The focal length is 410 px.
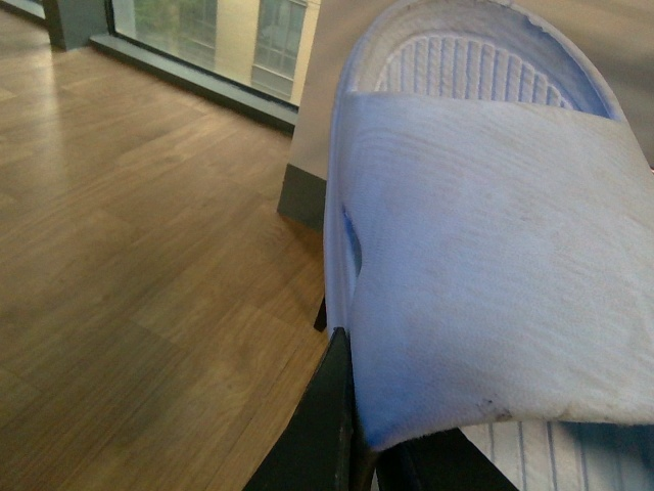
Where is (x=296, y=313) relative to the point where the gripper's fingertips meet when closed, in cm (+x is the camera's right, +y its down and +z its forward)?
(-6.1, 8.9, 61.7)

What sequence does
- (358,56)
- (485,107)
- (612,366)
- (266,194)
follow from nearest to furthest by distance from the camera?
(612,366)
(485,107)
(358,56)
(266,194)

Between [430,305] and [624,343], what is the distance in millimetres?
32

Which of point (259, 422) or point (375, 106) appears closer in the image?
point (375, 106)

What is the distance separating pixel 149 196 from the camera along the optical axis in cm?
88.0

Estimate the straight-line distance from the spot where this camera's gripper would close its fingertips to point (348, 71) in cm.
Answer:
9.1

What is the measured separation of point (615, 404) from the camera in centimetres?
6.1

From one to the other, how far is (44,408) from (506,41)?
2.062 ft

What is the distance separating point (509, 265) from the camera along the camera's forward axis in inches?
2.78

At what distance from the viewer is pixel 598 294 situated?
0.070 m

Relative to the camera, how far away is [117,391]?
0.549m

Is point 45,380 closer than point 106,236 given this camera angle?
Yes

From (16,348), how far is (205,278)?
0.288 m

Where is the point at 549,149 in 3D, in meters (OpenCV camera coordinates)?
(0.052, -0.023, 0.094)

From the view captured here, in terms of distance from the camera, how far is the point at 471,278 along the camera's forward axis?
70 millimetres

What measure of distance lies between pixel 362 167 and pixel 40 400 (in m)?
0.608

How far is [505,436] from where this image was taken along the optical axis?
0.108 meters

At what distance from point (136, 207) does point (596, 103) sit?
2.806ft

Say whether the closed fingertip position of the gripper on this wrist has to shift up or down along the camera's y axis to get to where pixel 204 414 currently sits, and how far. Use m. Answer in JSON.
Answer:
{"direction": "down", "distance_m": 0.199}

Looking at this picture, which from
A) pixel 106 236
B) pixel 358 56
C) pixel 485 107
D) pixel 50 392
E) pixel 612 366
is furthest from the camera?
pixel 106 236

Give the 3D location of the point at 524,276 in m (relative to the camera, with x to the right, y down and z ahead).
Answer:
(0.034, 0.005, 0.069)

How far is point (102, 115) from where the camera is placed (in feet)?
3.575

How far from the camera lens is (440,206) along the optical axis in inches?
3.14

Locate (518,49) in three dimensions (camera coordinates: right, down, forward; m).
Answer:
(0.073, -0.076, 0.153)

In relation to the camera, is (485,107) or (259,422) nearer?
(485,107)

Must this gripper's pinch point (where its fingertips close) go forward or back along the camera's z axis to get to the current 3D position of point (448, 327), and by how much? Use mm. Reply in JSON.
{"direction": "back", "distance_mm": 34}

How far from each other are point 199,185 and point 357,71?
879mm
